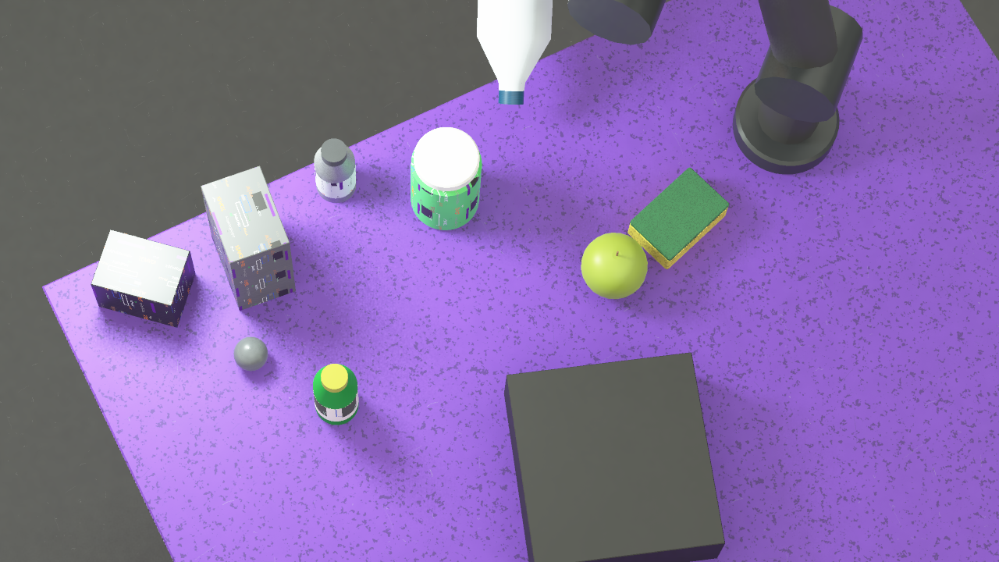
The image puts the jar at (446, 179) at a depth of two hundred sixty-eight centimetres.
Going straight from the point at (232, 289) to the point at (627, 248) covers forty-six centimetres.
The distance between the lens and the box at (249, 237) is two hundred sixty-one centimetres.
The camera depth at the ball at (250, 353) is two hundred seventy centimetres.
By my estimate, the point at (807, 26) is two hundred fifty-five centimetres from the camera.
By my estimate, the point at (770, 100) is two hundred sixty-nine centimetres from the camera.
